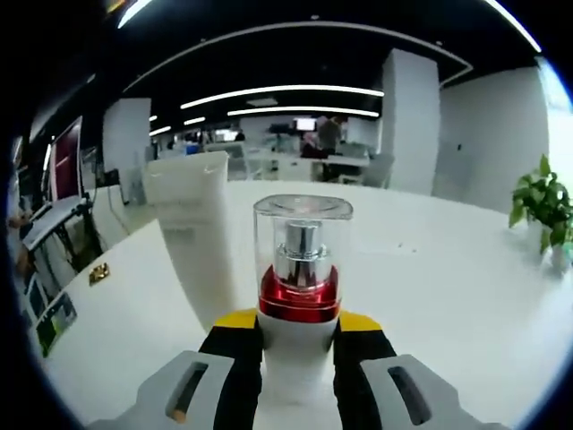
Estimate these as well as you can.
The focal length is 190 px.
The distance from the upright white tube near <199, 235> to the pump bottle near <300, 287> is 0.063 m.
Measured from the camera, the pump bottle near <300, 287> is 0.077 m away.
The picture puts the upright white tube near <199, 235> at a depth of 0.097 m.
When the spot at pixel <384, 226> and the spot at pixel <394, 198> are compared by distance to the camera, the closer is the spot at pixel <384, 226>.
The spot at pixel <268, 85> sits 3.217 m from the camera.
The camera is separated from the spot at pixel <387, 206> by 0.609 m.
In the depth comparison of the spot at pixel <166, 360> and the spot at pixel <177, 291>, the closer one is the spot at pixel <166, 360>.
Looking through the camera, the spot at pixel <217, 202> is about 0.094 m away.
